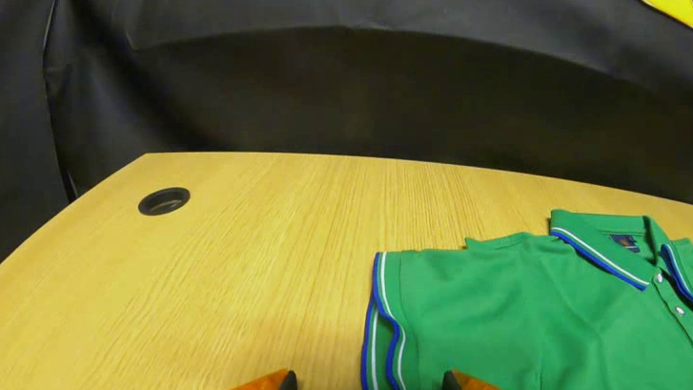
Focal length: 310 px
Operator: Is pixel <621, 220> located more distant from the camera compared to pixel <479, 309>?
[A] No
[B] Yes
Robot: B
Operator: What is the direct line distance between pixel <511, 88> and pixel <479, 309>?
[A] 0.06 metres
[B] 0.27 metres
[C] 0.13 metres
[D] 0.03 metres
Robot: B
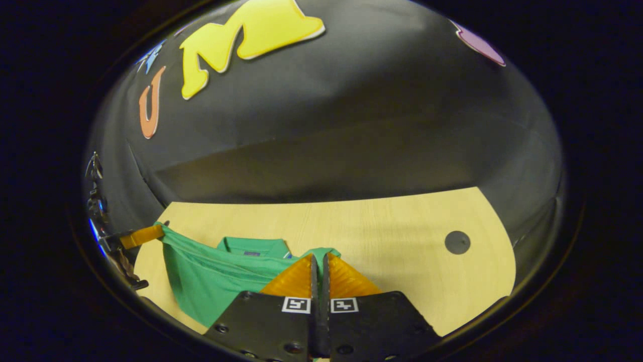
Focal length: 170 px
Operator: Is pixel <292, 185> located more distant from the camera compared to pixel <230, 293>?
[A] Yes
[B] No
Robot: A
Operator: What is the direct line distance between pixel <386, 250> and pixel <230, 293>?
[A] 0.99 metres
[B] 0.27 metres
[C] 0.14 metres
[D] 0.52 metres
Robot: B
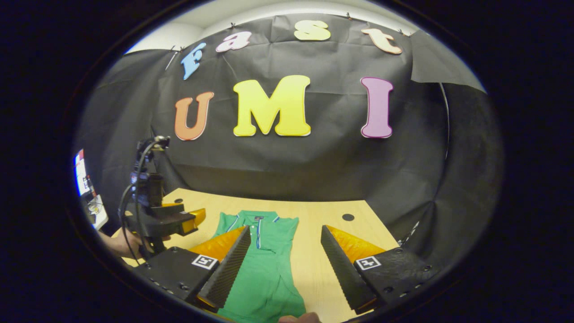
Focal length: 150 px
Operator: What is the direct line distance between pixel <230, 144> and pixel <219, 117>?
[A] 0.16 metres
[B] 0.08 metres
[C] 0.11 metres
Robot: A
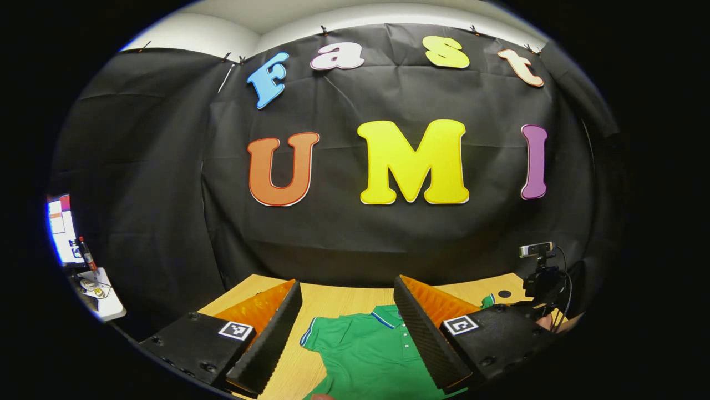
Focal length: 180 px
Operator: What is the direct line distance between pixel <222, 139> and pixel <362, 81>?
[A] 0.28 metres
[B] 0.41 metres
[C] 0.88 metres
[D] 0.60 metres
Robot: D
